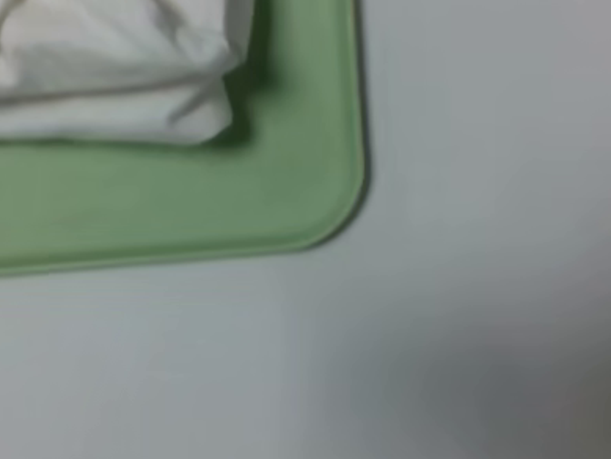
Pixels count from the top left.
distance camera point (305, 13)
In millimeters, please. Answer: 378
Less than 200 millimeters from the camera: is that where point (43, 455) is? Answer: Nope.
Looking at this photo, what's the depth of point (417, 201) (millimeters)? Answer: 394
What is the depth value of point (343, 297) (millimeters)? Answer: 398
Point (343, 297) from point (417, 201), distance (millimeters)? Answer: 50
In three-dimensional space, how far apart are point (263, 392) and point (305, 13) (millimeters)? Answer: 157
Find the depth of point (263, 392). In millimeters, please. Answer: 400
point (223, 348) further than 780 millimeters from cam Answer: Nope.
